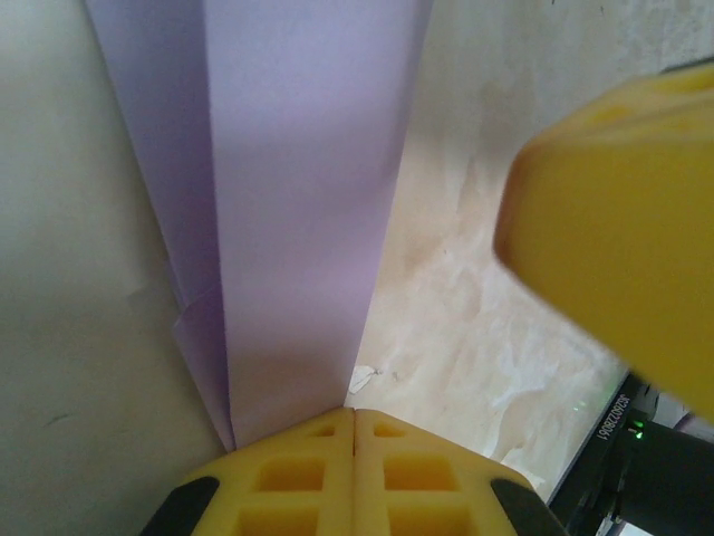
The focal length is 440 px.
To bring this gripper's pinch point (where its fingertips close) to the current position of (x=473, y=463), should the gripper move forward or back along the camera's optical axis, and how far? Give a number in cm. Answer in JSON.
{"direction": "back", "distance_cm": 2.6}

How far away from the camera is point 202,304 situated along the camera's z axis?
0.065 metres

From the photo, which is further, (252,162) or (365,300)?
(365,300)

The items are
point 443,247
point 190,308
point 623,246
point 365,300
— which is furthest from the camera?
point 443,247

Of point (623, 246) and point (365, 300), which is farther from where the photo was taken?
point (365, 300)

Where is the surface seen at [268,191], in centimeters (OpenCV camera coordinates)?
(-1.2, -1.2, 6.4)

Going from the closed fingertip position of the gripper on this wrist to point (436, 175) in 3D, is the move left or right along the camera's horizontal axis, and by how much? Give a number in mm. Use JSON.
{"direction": "right", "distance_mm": 20}

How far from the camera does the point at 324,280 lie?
0.077 meters

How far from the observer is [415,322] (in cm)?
10.7

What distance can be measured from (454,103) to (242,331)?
0.237ft

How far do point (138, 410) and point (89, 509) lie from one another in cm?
1.5

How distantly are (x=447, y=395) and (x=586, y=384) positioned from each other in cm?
13.9

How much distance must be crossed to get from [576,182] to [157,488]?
0.236 feet

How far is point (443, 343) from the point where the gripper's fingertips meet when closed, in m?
0.038

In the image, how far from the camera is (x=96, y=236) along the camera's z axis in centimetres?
5.5

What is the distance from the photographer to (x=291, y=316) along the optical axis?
0.242ft

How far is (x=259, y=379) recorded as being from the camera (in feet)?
0.239

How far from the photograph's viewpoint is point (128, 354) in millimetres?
61

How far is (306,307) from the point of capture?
76 millimetres

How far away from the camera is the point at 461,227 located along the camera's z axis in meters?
0.114

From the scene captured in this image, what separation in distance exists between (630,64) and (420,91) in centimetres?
14.4

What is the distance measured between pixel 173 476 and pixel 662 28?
262 mm

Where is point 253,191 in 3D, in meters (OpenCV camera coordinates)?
(-0.014, -0.011, 0.063)

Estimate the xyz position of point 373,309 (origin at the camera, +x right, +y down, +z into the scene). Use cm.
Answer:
(0.5, 0.8, 9.5)

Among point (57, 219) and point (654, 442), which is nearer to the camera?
point (57, 219)

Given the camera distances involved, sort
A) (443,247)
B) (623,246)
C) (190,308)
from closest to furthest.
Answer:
(623,246), (190,308), (443,247)

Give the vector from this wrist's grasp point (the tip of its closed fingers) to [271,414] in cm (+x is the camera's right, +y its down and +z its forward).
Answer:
(-1.5, -0.9, -1.6)
